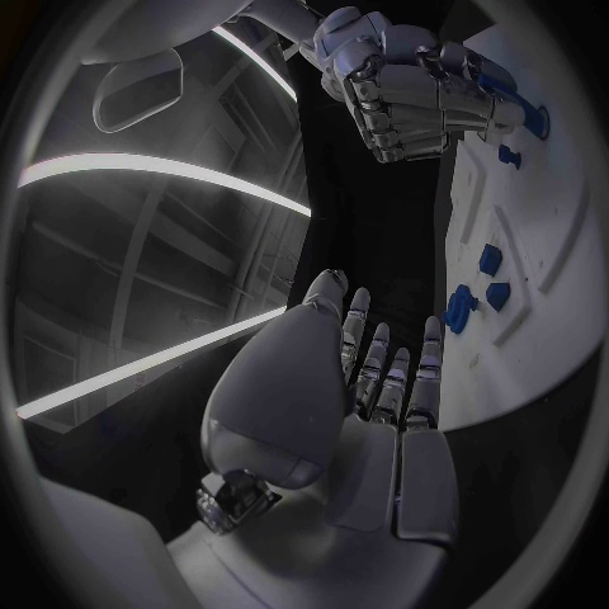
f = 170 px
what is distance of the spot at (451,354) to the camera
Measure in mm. 198
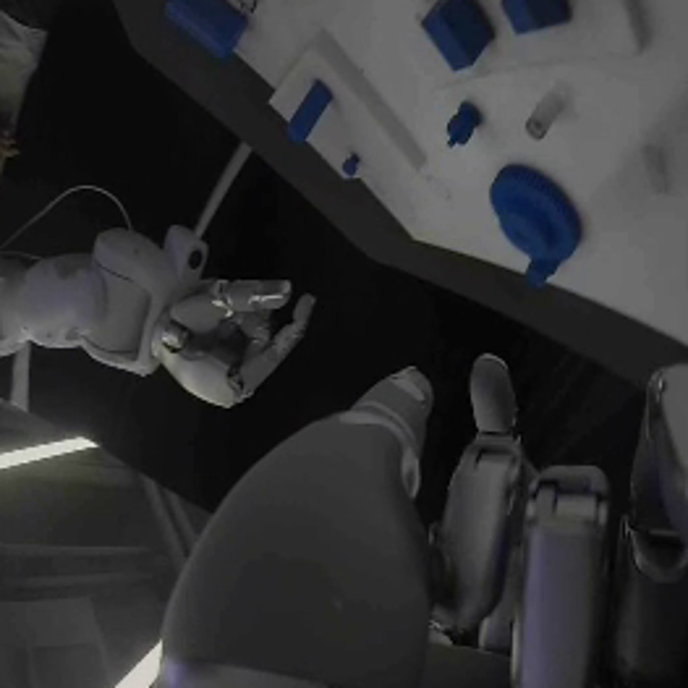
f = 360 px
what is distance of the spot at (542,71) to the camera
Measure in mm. 121
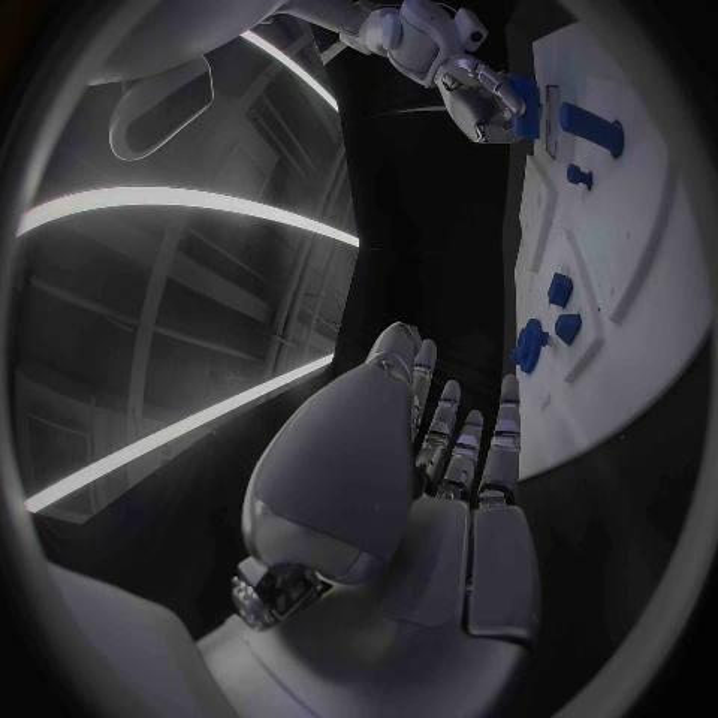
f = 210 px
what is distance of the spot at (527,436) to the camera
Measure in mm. 179
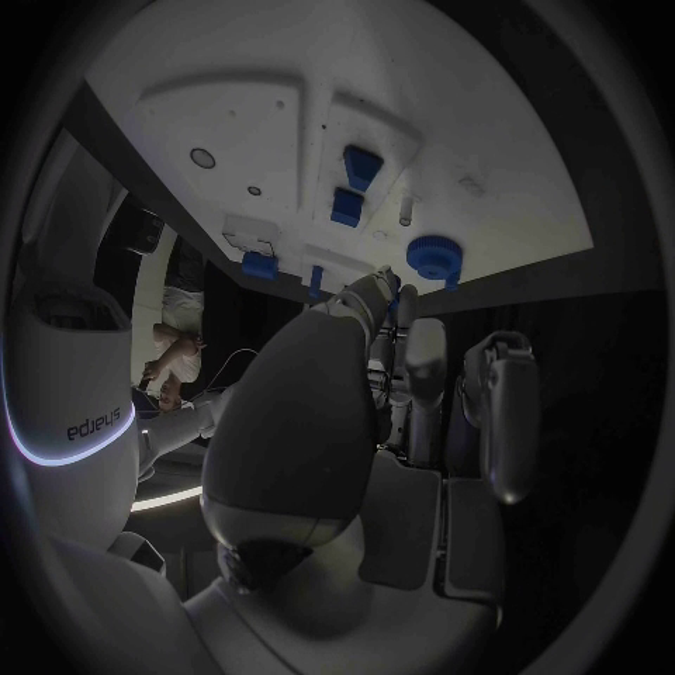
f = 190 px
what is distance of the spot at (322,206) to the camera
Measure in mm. 144
